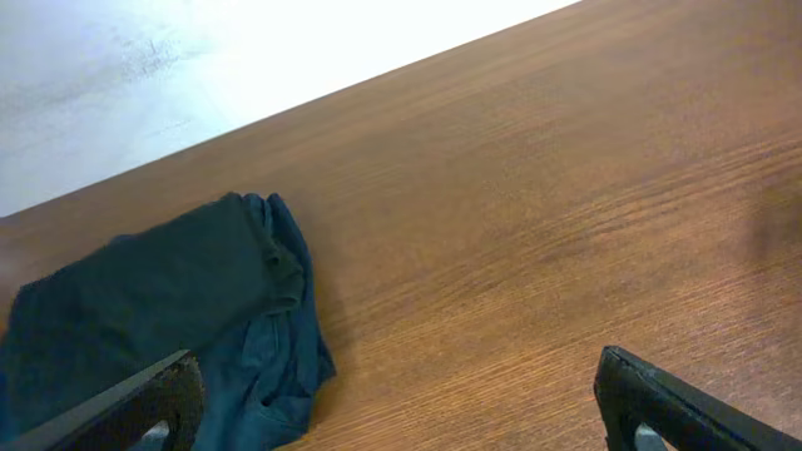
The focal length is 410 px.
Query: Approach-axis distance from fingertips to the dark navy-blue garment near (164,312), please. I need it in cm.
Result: 16.6 centimetres ahead.
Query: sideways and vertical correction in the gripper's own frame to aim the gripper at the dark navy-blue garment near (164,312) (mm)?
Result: You'd move 173 millimetres to the left and 114 millimetres down.
